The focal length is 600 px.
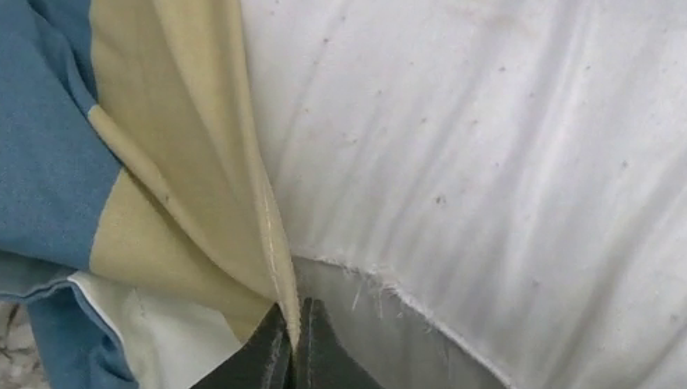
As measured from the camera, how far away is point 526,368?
0.437 ft

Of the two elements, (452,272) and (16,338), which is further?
(16,338)

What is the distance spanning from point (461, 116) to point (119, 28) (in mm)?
99

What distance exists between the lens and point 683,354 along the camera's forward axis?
4.63 inches

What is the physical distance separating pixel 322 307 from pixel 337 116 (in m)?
0.046

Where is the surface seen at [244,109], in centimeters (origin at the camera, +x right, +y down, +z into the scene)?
(-2.3, -2.0, 14.3)

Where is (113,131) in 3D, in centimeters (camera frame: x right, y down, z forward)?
(-6.0, -1.6, 15.8)

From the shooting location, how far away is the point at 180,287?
0.151 m

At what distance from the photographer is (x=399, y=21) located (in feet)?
0.478

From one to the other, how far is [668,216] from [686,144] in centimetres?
1.6

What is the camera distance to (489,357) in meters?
0.137

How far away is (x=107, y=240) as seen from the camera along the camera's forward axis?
15.1cm

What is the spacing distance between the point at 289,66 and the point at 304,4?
0.62 inches

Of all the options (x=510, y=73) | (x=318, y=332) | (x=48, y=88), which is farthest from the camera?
(x=48, y=88)

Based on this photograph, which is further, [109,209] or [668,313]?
[109,209]

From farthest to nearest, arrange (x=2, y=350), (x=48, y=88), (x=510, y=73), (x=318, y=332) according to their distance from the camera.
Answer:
(x=2, y=350)
(x=48, y=88)
(x=510, y=73)
(x=318, y=332)

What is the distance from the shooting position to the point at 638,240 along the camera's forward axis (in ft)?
0.409

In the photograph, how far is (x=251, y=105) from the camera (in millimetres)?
146

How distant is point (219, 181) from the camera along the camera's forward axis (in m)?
0.148

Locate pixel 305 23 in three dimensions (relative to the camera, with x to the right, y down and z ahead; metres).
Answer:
(-0.009, -0.042, 0.151)

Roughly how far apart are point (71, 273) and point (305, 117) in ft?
0.247
